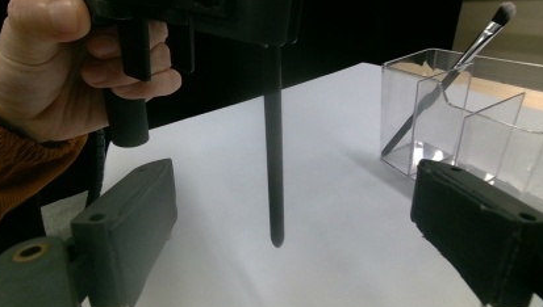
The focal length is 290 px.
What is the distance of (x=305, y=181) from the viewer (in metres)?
0.290

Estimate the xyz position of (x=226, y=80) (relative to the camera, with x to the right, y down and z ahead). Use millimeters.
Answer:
(-126, -205, 804)

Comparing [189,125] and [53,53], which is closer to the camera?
[53,53]

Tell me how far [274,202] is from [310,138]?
23.7 centimetres

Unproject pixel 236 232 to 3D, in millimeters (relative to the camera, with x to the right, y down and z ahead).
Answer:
(-31, 69, 249)

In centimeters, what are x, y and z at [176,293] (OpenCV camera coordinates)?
(-7.0, 10.3, 20.9)

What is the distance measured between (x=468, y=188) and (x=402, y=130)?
0.621 ft

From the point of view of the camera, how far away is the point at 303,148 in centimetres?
34.3

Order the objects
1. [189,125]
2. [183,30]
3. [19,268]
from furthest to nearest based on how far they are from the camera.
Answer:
1. [189,125]
2. [183,30]
3. [19,268]

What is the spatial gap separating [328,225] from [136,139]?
16.1cm

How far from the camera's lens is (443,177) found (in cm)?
8.1

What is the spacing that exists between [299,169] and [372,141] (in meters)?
0.096

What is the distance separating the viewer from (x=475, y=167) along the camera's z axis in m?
0.198

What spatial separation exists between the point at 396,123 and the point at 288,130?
0.158 metres

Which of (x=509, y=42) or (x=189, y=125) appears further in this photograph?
(x=509, y=42)

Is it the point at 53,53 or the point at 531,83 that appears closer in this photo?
the point at 53,53

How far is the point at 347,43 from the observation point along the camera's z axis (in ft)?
2.987

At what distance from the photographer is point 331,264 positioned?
8.13 inches

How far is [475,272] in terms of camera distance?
0.072m

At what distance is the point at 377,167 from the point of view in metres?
0.290

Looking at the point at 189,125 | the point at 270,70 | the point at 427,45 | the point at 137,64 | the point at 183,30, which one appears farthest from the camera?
the point at 427,45

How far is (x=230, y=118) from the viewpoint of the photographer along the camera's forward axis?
455mm

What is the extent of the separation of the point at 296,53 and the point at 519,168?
752 mm
